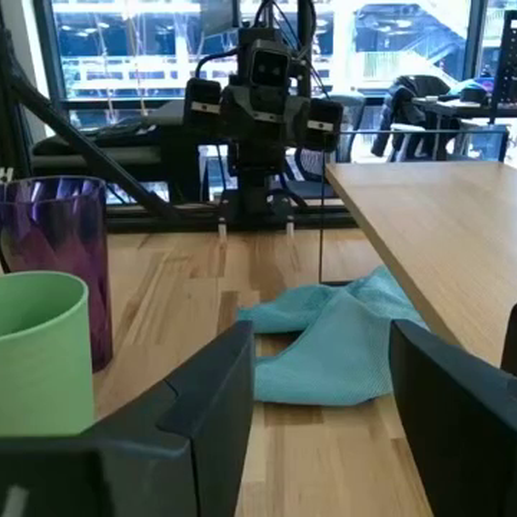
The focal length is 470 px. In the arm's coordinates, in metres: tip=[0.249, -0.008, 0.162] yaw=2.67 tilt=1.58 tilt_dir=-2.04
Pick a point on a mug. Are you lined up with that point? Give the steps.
Mug: at (19, 397)
Where the gripper would land if it went straight down: (323, 469)
Gap right in the image ≈ -0.146 m
Gap up in the image ≈ 0.102 m
Image right, in the arm's axes = (cos(yaw), sin(yaw)) = (cos(2.67), sin(2.67)) = (-0.891, 0.454)
Image up, in the arm's axes = (-sin(yaw), cos(yaw)) = (-0.454, -0.891)
Move = gap right * image right + gap up * image up = -0.146 * (-0.891, 0.454) + 0.102 * (-0.454, -0.891) = (0.084, -0.157) m
Target = tip + move = (0.249, -0.008) + (0.084, -0.157) = (0.333, -0.165) m
Length of the move = sqrt(0.084^2 + (-0.157)^2) = 0.178 m
Lined up (within 0.02 m)? 0.178 >= 0.02, so no
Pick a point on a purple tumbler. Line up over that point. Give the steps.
Purple tumbler: at (43, 213)
Where the gripper would land if it went straight down: (323, 469)
Gap right in the image ≈ -0.180 m
Gap up in the image ≈ 0.218 m
Image right, in the arm's axes = (cos(yaw), sin(yaw)) = (cos(2.67), sin(2.67)) = (-0.891, 0.454)
Image up, in the arm's axes = (-sin(yaw), cos(yaw)) = (-0.454, -0.891)
Move = gap right * image right + gap up * image up = -0.180 * (-0.891, 0.454) + 0.218 * (-0.454, -0.891) = (0.061, -0.276) m
Target = tip + move = (0.249, -0.008) + (0.061, -0.276) = (0.310, -0.284) m
Length of the move = sqrt(0.061^2 + (-0.276)^2) = 0.283 m
Lined up to begin with (within 0.02 m)? 0.283 >= 0.02, so no
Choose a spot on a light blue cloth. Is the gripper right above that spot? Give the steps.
Light blue cloth: at (328, 372)
Where the gripper would land if it went straight down: (323, 469)
Gap right in the image ≈ 0.025 m
Gap up in the image ≈ 0.220 m
Image right, in the arm's axes = (cos(yaw), sin(yaw)) = (cos(2.67), sin(2.67)) = (-0.891, 0.454)
Image up, in the arm's axes = (-sin(yaw), cos(yaw)) = (-0.454, -0.891)
Move = gap right * image right + gap up * image up = 0.025 * (-0.891, 0.454) + 0.220 * (-0.454, -0.891) = (-0.122, -0.185) m
Target = tip + move = (0.249, -0.008) + (-0.122, -0.185) = (0.127, -0.193) m
Length of the move = sqrt((-0.122)^2 + (-0.185)^2) = 0.222 m
Lined up (within 0.02 m)? 0.222 >= 0.02, so no
